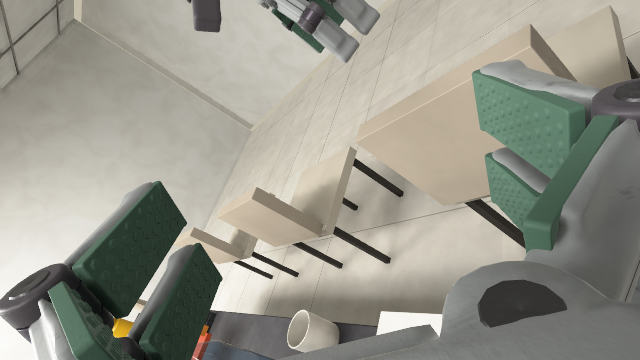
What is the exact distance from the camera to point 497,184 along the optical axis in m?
0.118

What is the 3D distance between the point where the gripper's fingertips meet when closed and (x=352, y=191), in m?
2.325

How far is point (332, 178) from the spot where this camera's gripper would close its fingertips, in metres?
1.630

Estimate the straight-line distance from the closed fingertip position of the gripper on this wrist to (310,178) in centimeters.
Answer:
186.6

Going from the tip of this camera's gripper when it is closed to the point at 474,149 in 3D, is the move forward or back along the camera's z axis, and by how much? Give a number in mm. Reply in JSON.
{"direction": "forward", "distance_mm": 663}

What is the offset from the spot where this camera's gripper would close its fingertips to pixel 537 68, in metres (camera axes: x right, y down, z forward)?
(0.362, -0.191, 0.452)

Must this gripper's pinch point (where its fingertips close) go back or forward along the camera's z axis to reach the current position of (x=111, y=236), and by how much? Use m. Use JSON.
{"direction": "back", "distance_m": 0.031}

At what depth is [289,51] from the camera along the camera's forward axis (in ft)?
16.882

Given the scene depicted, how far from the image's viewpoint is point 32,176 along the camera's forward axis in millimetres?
4739

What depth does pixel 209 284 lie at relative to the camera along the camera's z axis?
137 mm

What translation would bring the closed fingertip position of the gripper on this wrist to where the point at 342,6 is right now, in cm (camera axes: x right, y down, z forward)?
(1.6, -15.2, 16.8)

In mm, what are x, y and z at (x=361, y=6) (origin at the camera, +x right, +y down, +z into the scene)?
(36, -150, 299)

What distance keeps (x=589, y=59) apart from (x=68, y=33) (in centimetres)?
683.6

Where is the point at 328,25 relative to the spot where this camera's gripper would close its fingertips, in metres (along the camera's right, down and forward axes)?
(0.004, -0.137, 0.170)

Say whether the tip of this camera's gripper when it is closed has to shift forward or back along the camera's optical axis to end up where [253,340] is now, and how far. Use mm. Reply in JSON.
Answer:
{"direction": "forward", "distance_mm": 775}

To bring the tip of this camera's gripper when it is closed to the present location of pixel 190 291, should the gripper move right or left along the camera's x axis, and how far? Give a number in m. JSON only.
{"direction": "left", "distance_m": 0.049}

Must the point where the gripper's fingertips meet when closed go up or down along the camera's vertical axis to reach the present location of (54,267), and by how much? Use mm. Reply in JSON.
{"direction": "down", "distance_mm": 19}

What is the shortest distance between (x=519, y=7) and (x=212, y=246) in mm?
2292

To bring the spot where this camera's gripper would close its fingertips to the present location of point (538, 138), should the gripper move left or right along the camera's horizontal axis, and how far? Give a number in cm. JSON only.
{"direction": "right", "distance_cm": 4.9}

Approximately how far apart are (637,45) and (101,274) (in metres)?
1.791
